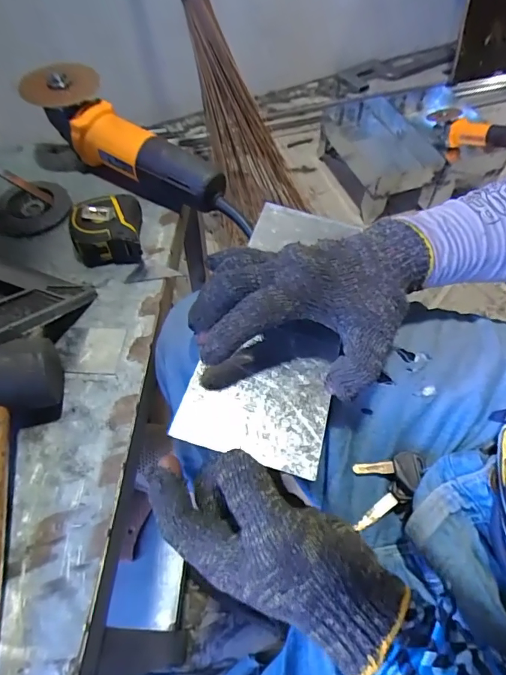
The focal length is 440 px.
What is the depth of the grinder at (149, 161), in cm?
55.2
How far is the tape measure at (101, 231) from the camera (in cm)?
50.9
